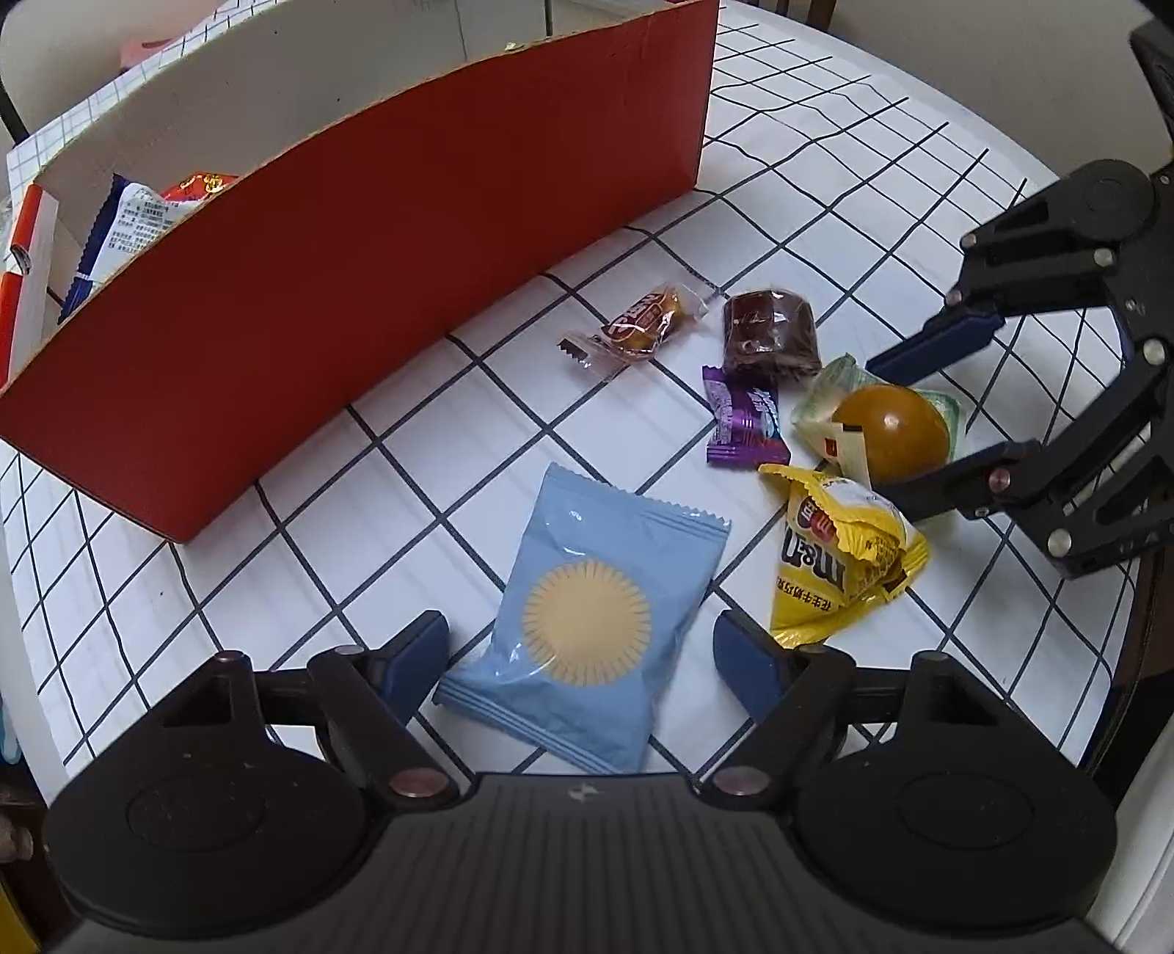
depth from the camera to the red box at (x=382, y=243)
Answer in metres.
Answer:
0.147
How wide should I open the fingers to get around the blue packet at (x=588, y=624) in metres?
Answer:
0.054
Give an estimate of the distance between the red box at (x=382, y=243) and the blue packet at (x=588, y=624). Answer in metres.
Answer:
0.129
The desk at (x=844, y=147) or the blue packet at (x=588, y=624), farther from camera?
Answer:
desk
